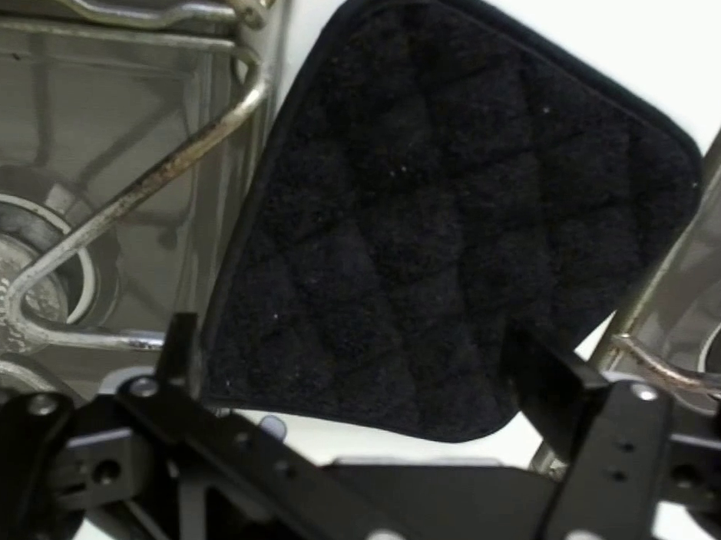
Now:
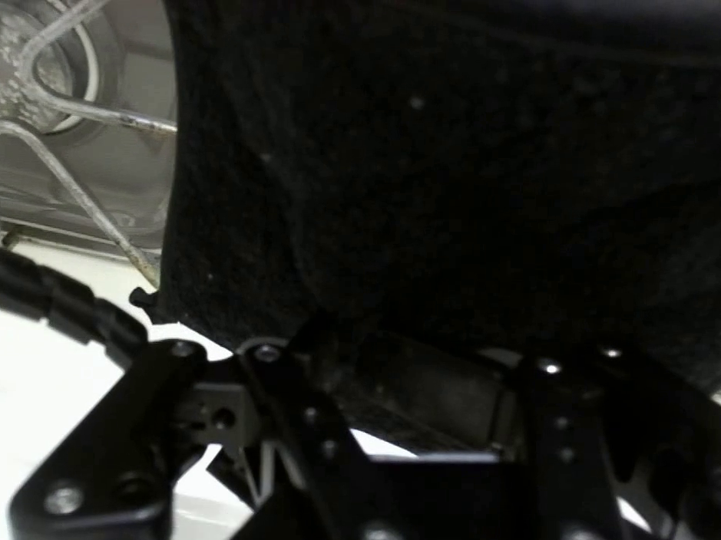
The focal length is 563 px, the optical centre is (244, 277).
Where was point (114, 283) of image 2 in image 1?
hidden
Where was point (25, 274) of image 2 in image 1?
moved
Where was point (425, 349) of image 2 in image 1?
moved
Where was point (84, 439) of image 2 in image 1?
on the gripper
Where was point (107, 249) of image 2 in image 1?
hidden
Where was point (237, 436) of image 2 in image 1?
on the gripper
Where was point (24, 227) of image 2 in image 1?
hidden
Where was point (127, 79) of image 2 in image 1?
[127, 273]
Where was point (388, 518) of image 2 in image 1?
on the gripper
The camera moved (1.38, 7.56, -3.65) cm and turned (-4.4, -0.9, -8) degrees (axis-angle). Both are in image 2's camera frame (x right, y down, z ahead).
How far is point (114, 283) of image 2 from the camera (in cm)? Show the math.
Same point in image 1: hidden, so can't triangulate
Depth ≈ 36.3 cm
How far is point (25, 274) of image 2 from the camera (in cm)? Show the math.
Same point in image 1: it moved, so can't triangulate
Depth ≈ 13.5 cm
